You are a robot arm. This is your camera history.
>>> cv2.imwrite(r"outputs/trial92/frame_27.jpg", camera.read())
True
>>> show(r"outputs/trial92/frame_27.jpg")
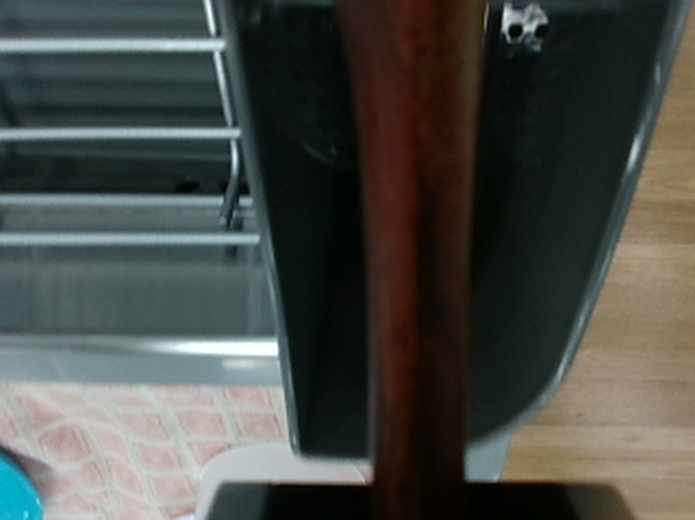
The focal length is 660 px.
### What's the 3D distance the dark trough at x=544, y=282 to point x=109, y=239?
13.6cm

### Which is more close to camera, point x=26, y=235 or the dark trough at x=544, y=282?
the dark trough at x=544, y=282

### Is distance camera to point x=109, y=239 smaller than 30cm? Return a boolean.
true

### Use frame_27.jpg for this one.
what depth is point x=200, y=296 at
19.5cm

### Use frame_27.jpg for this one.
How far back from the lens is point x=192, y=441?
26.8cm

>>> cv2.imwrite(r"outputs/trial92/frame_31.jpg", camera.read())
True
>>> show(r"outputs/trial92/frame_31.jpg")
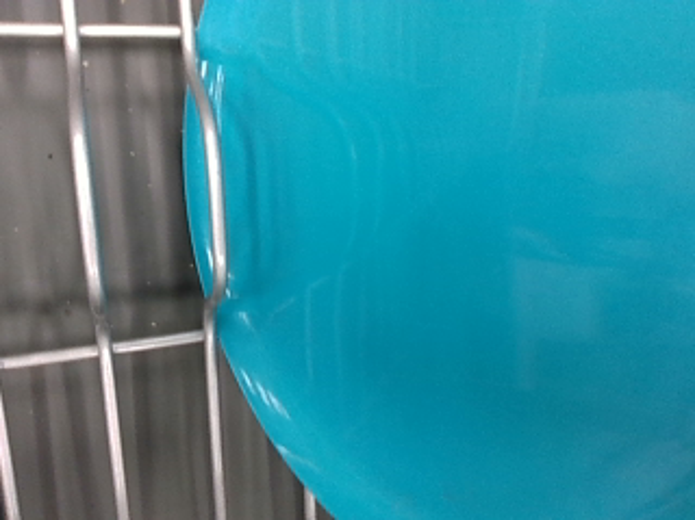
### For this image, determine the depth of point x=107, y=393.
21.0cm

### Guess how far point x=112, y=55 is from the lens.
20.1cm

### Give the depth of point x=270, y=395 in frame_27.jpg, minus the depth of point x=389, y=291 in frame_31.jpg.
5.4cm

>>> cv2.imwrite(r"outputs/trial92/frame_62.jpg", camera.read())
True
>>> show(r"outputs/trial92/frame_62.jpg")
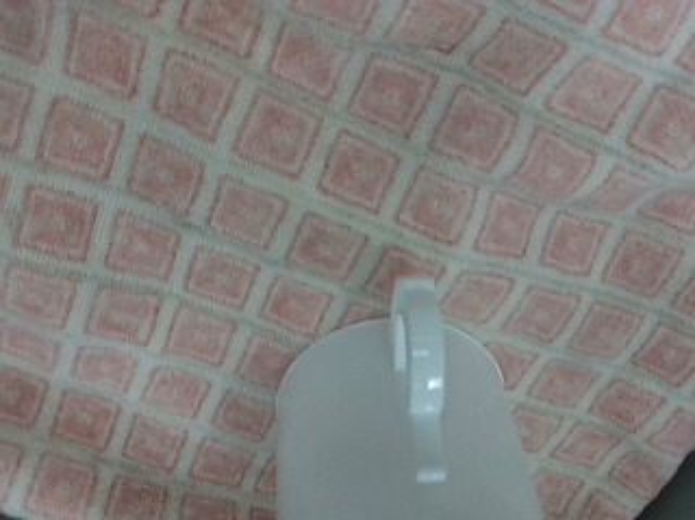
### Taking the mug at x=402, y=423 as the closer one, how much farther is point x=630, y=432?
6.1cm

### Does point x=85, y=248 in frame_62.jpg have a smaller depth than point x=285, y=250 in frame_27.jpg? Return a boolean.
false

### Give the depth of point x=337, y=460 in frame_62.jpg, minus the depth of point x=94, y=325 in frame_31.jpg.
-5.5cm

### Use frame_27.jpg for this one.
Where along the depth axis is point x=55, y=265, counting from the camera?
20.5cm

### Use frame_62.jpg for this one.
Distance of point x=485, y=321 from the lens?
19.3cm

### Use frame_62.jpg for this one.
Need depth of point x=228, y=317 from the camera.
19.1cm

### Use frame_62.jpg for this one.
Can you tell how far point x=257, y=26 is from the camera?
15.5cm

